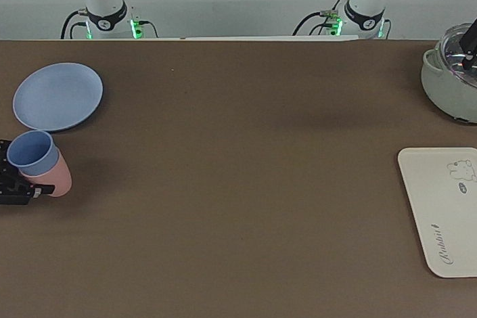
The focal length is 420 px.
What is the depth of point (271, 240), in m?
0.897
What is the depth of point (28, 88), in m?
1.104
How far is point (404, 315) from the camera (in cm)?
80.8
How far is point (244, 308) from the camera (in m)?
0.817
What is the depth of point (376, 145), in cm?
104.1
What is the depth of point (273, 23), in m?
2.017
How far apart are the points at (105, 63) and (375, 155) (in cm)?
77.9
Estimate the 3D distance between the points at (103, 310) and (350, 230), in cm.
53.7
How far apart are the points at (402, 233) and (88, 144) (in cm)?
76.2
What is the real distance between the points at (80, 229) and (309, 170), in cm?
53.5
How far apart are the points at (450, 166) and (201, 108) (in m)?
0.634
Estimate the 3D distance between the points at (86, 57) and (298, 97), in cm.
61.7
